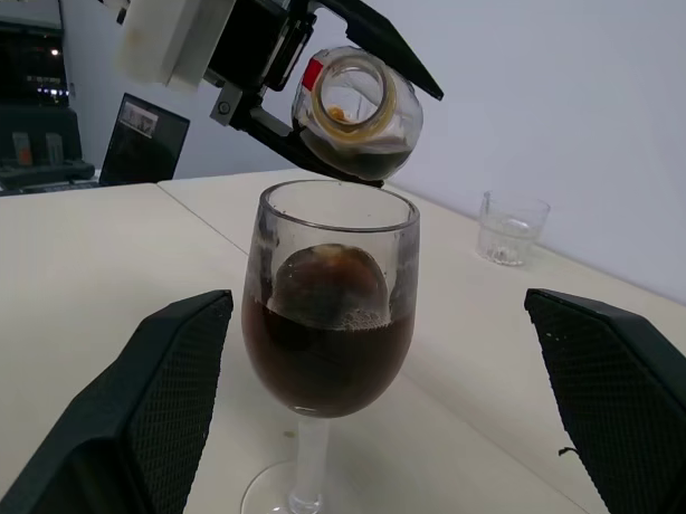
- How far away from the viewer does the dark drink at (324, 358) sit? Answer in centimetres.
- 16.0 centimetres
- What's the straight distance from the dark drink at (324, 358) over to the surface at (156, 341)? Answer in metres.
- 0.096 metres
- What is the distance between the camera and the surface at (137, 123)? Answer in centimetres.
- 97.4 centimetres
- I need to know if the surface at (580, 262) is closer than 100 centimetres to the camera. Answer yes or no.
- yes
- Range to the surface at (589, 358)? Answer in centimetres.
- 7.9 centimetres
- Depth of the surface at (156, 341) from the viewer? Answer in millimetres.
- 70 millimetres
